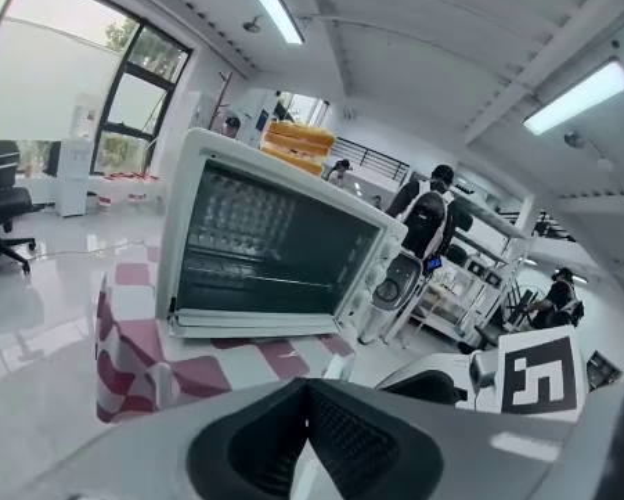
Looking at this photo, is the point at x=280, y=94 farther from the camera than the point at x=496, y=262?
Answer: Yes
how far away is the point at x=487, y=266 from the camera in this shot
Answer: Approximately 7.9 feet
Can you measure the point at x=426, y=125 to the point at x=375, y=345?
Answer: Approximately 10.5 feet
Could you tell me how far apart the point at x=280, y=94 and the point at x=487, y=266 really are?
Answer: Approximately 16.2 feet
